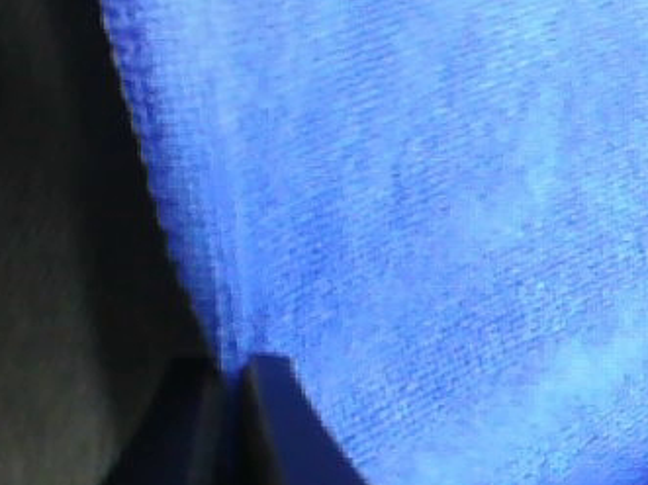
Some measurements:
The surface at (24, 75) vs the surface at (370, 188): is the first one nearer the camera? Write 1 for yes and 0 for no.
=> 1
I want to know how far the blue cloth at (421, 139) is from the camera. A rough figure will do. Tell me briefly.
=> Depth: 18 cm.
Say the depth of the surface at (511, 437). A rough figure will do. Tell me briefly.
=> 21 cm or so.
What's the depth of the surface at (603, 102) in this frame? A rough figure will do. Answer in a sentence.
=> It's roughly 21 cm from the lens.
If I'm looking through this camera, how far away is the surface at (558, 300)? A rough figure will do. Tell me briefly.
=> Around 21 cm.
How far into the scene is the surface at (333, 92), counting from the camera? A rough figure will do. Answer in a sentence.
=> Its depth is about 17 cm.
